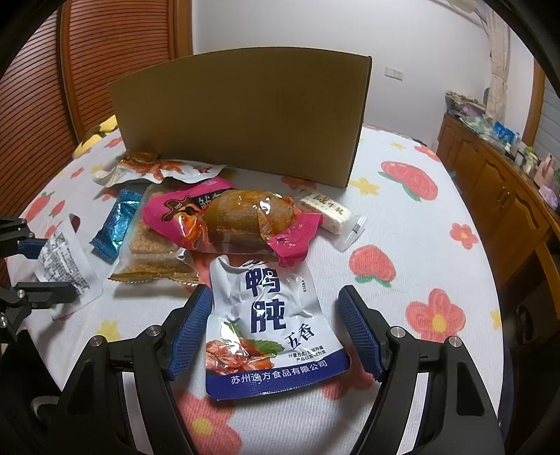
How much distance lies between pixel <149, 223> and pixel <136, 130>, point to point? Give it in mm. No need to be exact.

The direct distance between pixel <149, 223> and pixel <136, 130> works out to 181 mm.

Who's farther from the camera here, pixel <322, 390> or pixel <356, 70>?

Of pixel <322, 390> and pixel <356, 70>, the one with the larger depth is pixel <356, 70>.

Hey, which is nearer the camera, pixel <149, 223> or pixel <136, 130>?

Comparing pixel <149, 223> with pixel <136, 130>, the nearer to the camera is pixel <149, 223>.

What is the depth value of pixel <387, 177>? Give it in mm. No need to be exact.

Relative to the camera, pixel <387, 177> sits at a depth of 213 mm.

Pick the farther one: pixel <203, 72> or pixel <371, 85>.

From the camera's viewpoint, the farther of pixel <203, 72> and pixel <371, 85> is pixel <371, 85>.

Length of the straight line joining pixel <322, 390> and pixel <371, 85>? Give it in mm. No need to be exact.

A straight line from pixel <322, 390> to pixel <371, 85> would be 2121 mm long.

dist pixel <203, 72> to pixel <356, 70>? Give it in mm. No need to be exact.

The vector from pixel <203, 72> to pixel <356, 70> has a length of 124 mm.

